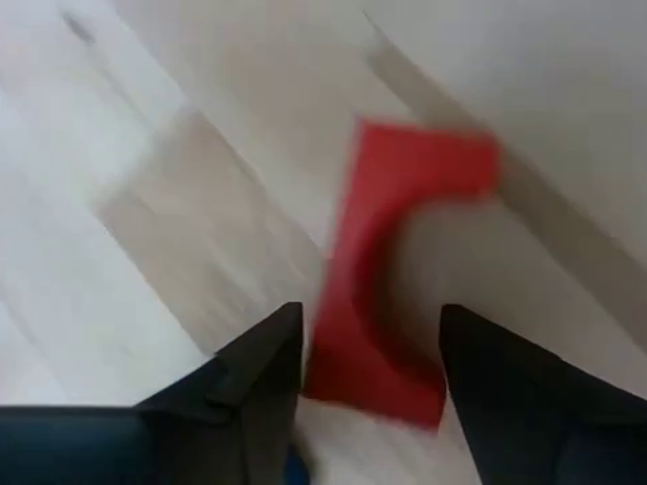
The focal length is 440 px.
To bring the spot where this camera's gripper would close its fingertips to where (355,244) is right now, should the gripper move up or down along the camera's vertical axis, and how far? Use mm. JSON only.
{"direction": "up", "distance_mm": 20}

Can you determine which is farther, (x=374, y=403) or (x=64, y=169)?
(x=64, y=169)

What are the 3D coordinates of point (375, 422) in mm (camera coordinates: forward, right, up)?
(116, 14, -48)

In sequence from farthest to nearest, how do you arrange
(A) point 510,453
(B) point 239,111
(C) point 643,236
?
(B) point 239,111, (C) point 643,236, (A) point 510,453

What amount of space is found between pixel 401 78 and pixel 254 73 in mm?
43

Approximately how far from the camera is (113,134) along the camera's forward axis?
0.137m

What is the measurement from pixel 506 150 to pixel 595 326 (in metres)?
0.050

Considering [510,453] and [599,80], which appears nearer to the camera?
[510,453]

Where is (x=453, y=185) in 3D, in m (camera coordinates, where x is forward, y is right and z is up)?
(0.084, 0.025, 0.011)

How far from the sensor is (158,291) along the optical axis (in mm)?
131

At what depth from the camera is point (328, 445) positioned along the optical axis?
11.9 centimetres

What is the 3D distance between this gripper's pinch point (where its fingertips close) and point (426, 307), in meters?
0.016

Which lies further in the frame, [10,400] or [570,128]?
[10,400]

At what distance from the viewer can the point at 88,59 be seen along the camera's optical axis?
0.459 ft

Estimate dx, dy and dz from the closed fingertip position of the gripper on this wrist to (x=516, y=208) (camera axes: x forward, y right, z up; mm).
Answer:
(2, 37, 29)

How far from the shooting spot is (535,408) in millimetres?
63

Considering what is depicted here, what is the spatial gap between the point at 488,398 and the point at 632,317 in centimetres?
5.4

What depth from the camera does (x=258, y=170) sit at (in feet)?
0.414

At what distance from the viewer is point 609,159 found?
0.107 m

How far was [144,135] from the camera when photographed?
135 millimetres

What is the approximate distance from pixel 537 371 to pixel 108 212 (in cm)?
12.5

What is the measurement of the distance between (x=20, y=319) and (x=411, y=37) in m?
0.148

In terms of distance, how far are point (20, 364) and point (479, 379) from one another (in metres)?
0.140

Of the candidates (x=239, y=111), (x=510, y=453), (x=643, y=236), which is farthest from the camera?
(x=239, y=111)

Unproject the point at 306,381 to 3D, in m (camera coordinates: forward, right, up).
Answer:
(0.091, -0.004, -0.029)

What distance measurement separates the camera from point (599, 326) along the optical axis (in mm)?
106

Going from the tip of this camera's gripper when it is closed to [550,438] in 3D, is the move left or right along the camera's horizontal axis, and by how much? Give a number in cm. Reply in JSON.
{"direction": "right", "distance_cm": 1.9}
